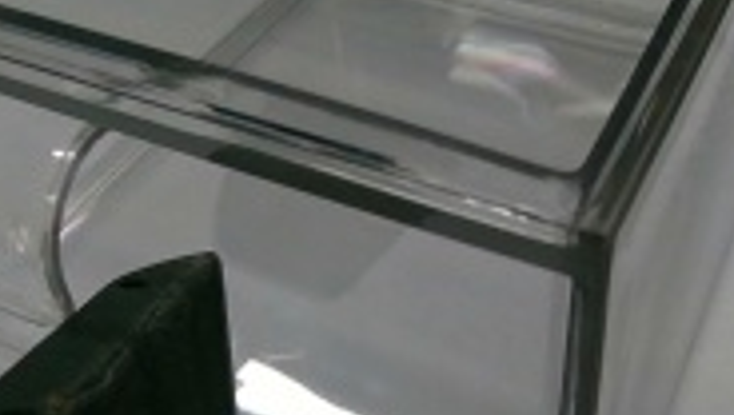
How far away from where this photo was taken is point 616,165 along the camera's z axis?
5.9 centimetres

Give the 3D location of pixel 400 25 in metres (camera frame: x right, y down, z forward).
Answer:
(0.011, -0.054, 0.264)

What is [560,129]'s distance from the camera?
223mm

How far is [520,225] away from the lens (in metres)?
0.055

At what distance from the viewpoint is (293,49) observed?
0.261 meters

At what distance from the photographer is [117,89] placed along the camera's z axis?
7.3cm

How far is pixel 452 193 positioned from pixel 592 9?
0.723 feet

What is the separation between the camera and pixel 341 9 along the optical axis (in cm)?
27.3

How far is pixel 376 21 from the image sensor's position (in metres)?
0.267

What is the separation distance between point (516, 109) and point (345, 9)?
7.0cm

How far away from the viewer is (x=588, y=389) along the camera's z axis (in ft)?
0.196

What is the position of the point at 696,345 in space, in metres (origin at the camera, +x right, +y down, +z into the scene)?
(0.069, 0.029, 0.174)

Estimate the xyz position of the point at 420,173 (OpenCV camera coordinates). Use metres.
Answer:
(0.004, -0.002, 0.060)

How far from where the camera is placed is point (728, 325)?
177 millimetres
